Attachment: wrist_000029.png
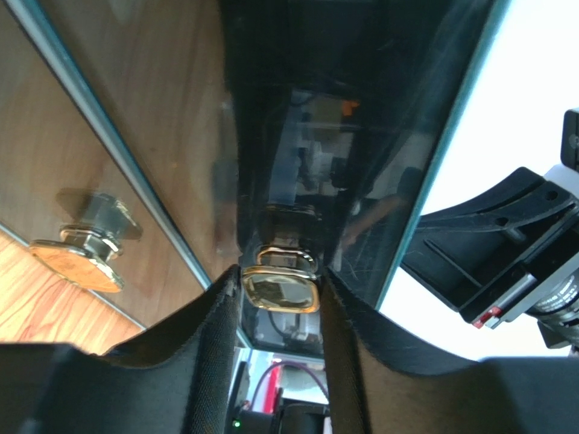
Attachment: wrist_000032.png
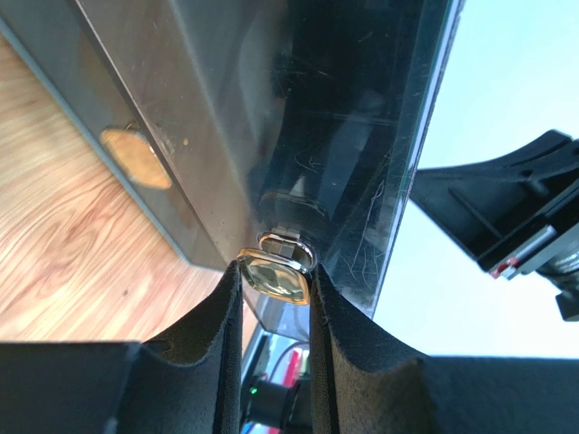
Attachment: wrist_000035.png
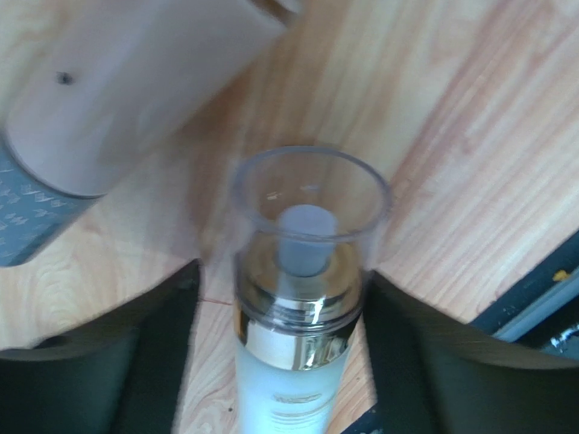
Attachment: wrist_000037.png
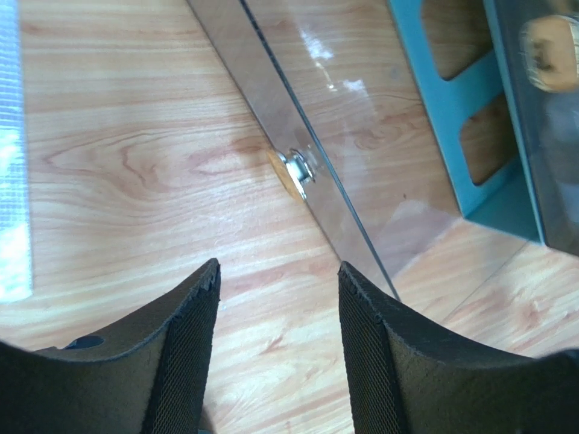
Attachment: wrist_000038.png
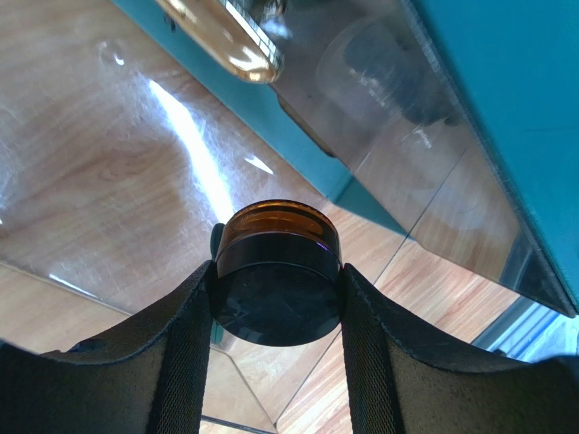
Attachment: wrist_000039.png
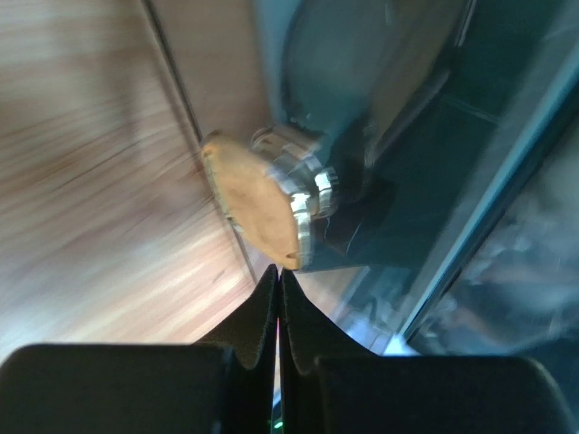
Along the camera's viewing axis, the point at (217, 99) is 12 centimetres out.
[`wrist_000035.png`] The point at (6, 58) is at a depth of 10 centimetres.
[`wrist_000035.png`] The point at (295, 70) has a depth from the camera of 10 centimetres.
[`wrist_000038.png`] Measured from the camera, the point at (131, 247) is 21 centimetres away.
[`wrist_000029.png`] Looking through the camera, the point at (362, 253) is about 12 centimetres away.
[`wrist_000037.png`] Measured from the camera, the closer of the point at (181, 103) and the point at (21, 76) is the point at (21, 76).
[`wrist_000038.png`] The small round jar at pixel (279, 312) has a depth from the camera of 13 centimetres.
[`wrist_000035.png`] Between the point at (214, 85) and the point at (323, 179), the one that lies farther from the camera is the point at (323, 179).
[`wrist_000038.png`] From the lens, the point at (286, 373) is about 31 centimetres away.
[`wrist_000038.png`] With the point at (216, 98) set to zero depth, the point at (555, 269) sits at -8 centimetres.
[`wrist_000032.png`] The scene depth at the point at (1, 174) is 16 centimetres.
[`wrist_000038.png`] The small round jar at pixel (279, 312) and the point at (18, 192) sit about 14 centimetres from each other.
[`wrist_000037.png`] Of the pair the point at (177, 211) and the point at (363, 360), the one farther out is the point at (177, 211).
